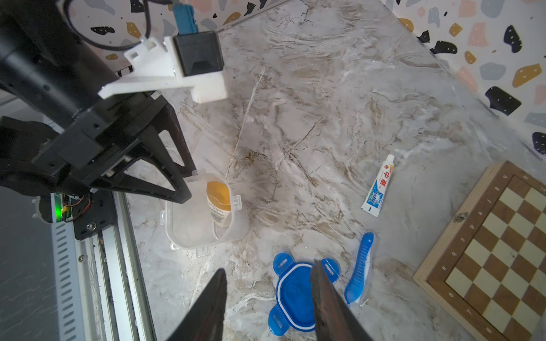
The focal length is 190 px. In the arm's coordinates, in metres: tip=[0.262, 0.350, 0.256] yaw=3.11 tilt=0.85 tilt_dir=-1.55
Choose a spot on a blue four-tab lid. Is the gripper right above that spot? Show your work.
Blue four-tab lid: pixel (295, 295)
Going straight down, the gripper lands at: (278, 261)
Error right in the image ≈ 0.025 m
Error up in the image ≈ -0.044 m
Image right, in the arm's axes = (cos(yaw), sin(yaw)) = (cos(3.11), sin(3.11)) = (-1.000, 0.032)
Image up, in the arm's axes = (-sin(yaw), cos(yaw)) = (-0.032, -1.000)
Move = error right × image right + error up × image up = 0.025 × (-1.000, 0.032) + (-0.044) × (-0.032, -1.000) = (-0.024, 0.045) m
New position = tip + move = (0.262, 0.350) + (-0.024, 0.045) = (0.238, 0.395) m
Length of the move = √((-0.024)² + 0.045²) = 0.051 m
Lined up (within 0.02 m)? 0.051 ≥ 0.02, so no
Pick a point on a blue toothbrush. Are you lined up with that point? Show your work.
Blue toothbrush: pixel (360, 265)
Going straight down, the gripper lands at: (278, 261)
Error right in the image ≈ 0.126 m
Error up in the image ≈ -0.004 m
Image right, in the arm's axes = (cos(yaw), sin(yaw)) = (cos(3.11), sin(3.11)) = (-1.000, 0.032)
Image up, in the arm's axes = (-sin(yaw), cos(yaw)) = (-0.032, -1.000)
Move = error right × image right + error up × image up = 0.126 × (-1.000, 0.032) + (-0.004) × (-0.032, -1.000) = (-0.126, 0.008) m
New position = tip + move = (0.262, 0.350) + (-0.126, 0.008) = (0.136, 0.358) m
Length of the move = √((-0.126)² + 0.008²) = 0.126 m
Lined up (within 0.02 m)? 0.126 ≥ 0.02, so no
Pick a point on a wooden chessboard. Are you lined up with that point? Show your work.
Wooden chessboard: pixel (487, 251)
Going straight down, the gripper lands at: (278, 261)
Error right in the image ≈ 0.299 m
Error up in the image ≈ 0.017 m
Image right, in the arm's axes = (cos(yaw), sin(yaw)) = (cos(3.11), sin(3.11)) = (-1.000, 0.032)
Image up, in the arm's axes = (-sin(yaw), cos(yaw)) = (-0.032, -1.000)
Move = error right × image right + error up × image up = 0.299 × (-1.000, 0.032) + 0.017 × (-0.032, -1.000) = (-0.300, -0.007) m
New position = tip + move = (0.262, 0.350) + (-0.300, -0.007) = (-0.038, 0.343) m
Length of the move = √((-0.300)² + (-0.007)²) = 0.300 m
Lined up (within 0.02 m)? 0.300 ≥ 0.02, so no
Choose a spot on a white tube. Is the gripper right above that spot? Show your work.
White tube: pixel (379, 185)
Going straight down, the gripper lands at: (278, 261)
Error right in the image ≈ 0.175 m
Error up in the image ≈ 0.114 m
Image right, in the arm's axes = (cos(yaw), sin(yaw)) = (cos(3.11), sin(3.11)) = (-1.000, 0.032)
Image up, in the arm's axes = (-sin(yaw), cos(yaw)) = (-0.032, -1.000)
Move = error right × image right + error up × image up = 0.175 × (-1.000, 0.032) + 0.114 × (-0.032, -1.000) = (-0.179, -0.108) m
New position = tip + move = (0.262, 0.350) + (-0.179, -0.108) = (0.083, 0.242) m
Length of the move = √((-0.179)² + (-0.108)²) = 0.209 m
Lined up (within 0.02 m)? 0.209 ≥ 0.02, so no
